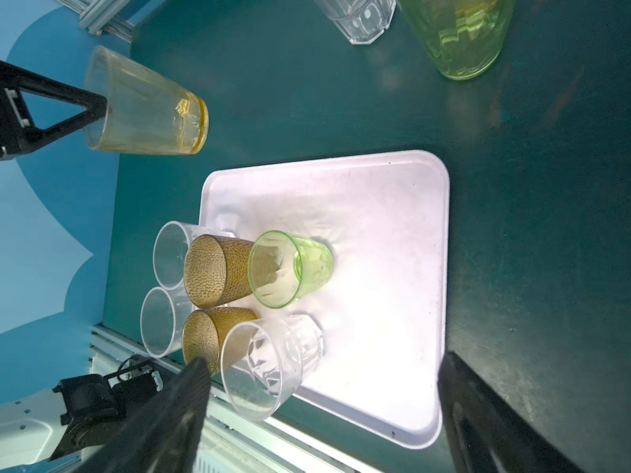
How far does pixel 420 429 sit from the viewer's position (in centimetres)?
26.7

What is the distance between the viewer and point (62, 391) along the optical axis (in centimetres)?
37.1

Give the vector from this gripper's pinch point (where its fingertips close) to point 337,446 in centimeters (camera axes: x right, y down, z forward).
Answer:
(2.6, 17.7, 21.9)

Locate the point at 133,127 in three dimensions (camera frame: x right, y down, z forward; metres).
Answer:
(-0.167, -0.094, 0.239)

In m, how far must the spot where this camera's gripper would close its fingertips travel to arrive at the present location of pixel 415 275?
0.203

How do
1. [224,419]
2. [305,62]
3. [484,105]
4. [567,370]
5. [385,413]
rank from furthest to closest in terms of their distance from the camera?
[224,419]
[305,62]
[385,413]
[484,105]
[567,370]

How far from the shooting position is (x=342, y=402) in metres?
0.312

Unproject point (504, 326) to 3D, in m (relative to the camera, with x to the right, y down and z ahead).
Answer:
(0.163, 0.072, 0.233)

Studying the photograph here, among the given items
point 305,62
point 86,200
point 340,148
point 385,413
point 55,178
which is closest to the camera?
point 385,413

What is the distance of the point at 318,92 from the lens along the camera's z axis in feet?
1.143

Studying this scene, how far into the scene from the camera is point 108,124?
0.745 feet

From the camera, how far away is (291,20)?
38.0 centimetres

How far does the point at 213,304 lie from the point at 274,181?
0.575 feet

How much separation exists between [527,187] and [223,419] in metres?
0.477

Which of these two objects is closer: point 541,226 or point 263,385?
point 541,226

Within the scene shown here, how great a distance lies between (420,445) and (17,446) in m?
0.442

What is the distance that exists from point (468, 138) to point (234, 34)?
1.411 ft

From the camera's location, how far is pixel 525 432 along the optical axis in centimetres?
6.5

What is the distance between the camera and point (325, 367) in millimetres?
325

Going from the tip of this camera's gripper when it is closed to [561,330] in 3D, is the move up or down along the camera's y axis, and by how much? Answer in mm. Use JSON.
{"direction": "down", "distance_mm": 26}

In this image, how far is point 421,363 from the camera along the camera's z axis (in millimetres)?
268

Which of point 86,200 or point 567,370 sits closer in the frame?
point 567,370

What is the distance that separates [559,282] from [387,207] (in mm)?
153

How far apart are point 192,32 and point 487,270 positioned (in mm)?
651

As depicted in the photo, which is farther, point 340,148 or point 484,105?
point 340,148

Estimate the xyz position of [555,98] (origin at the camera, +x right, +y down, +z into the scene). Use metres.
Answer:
(0.204, -0.110, 0.217)

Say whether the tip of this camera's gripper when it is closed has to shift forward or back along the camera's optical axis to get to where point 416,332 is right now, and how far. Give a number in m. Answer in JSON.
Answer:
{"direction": "forward", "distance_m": 0.173}
